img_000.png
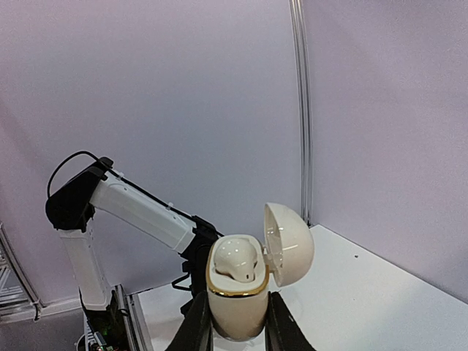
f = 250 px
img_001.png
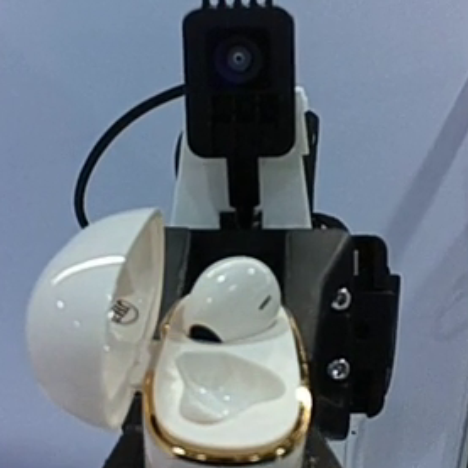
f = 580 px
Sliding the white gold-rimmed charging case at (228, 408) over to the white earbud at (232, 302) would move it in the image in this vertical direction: up.
